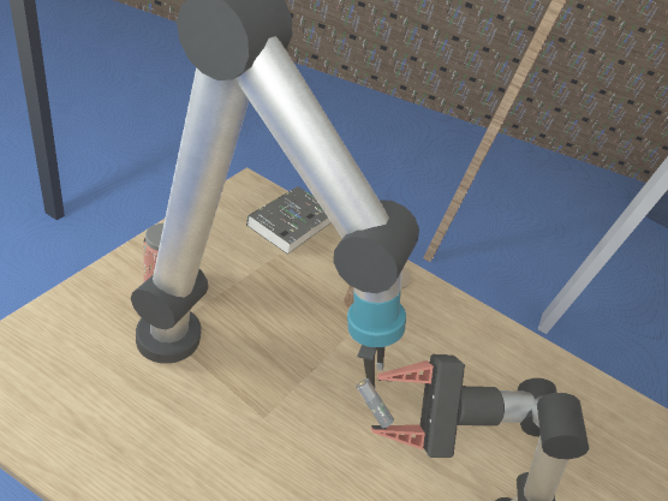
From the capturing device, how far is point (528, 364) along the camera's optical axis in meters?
1.166

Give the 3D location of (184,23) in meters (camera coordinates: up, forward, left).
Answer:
(0.235, 0.542, 0.153)

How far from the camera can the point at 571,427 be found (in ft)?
2.051

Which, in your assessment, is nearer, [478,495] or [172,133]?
[478,495]

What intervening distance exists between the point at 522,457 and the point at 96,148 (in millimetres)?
2357

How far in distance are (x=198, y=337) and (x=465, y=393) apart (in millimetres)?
518

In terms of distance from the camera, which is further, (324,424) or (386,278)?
(324,424)

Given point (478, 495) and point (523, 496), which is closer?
point (523, 496)

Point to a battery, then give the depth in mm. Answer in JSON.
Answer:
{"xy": [375, 403], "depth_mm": 695}

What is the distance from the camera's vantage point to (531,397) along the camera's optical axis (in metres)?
0.726

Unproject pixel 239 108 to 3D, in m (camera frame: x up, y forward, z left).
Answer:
(0.169, 0.619, 0.111)

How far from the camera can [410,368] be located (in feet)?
2.318

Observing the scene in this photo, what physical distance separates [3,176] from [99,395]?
1796mm

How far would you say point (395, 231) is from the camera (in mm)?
628

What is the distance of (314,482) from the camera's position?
2.844 feet

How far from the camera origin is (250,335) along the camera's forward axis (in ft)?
3.443

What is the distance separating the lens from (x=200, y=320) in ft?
3.443

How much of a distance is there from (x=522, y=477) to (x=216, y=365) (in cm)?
57.5

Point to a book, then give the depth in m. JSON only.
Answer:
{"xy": [288, 220], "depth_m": 1.278}
